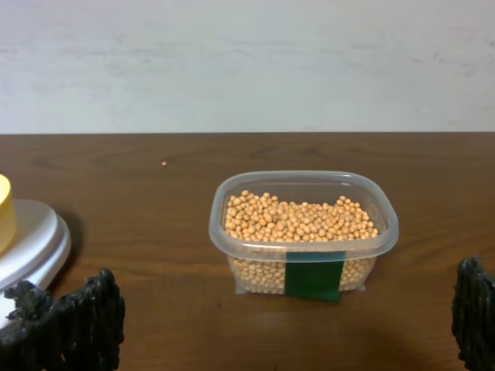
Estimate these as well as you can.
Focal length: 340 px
Q1. Lateral offset, tool tip to the green label (millimetres)?
A1. 25 millimetres right

Q2. Is the gripper currently to the right of the white scale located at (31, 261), so that it must move left? (yes/no)
A2. yes

Q3. From the tips of the fingers, how far forward along the approach axis is the white scale (millimetres)?
A3. roughly 159 millimetres

Q4. Please tell me the depth of the green label as seen from the camera. I need it in millimetres.
A4. roughly 277 millimetres

